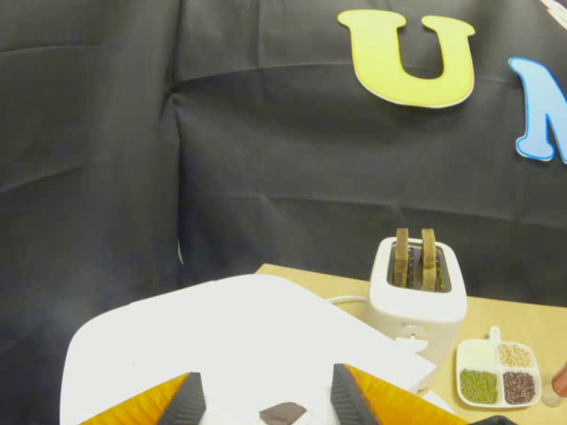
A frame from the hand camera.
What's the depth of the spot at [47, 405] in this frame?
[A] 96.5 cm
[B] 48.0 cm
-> B
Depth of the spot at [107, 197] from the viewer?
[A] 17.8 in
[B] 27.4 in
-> B
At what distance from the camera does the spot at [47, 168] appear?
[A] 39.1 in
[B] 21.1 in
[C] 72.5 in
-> B
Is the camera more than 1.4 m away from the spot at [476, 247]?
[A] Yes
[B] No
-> B
